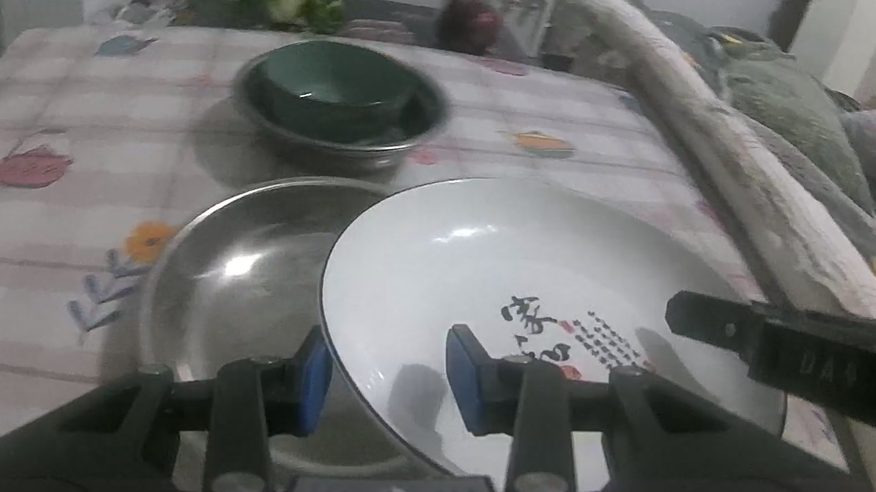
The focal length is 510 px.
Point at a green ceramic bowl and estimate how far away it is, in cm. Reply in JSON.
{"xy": [342, 81], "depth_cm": 42.9}
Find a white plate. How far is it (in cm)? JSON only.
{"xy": [506, 258], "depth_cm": 21.6}
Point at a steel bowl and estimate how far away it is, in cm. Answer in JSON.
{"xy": [231, 288], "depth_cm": 26.9}
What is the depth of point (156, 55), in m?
0.476
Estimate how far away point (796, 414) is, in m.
0.271
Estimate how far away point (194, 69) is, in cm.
46.5
